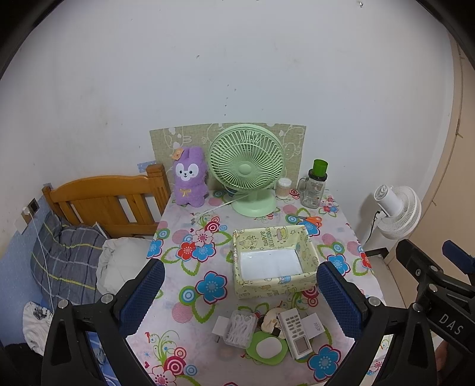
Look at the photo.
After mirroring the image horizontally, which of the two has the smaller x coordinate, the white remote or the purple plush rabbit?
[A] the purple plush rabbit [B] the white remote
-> [B] the white remote
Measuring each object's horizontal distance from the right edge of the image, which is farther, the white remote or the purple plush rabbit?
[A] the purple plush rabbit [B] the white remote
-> [A] the purple plush rabbit
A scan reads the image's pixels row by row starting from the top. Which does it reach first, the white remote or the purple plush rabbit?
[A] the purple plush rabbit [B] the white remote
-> [A] the purple plush rabbit
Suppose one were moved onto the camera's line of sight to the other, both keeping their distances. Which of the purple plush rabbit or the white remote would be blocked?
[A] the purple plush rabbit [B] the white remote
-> [A] the purple plush rabbit
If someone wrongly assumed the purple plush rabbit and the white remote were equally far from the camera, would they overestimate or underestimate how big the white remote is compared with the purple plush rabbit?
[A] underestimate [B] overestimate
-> [B] overestimate
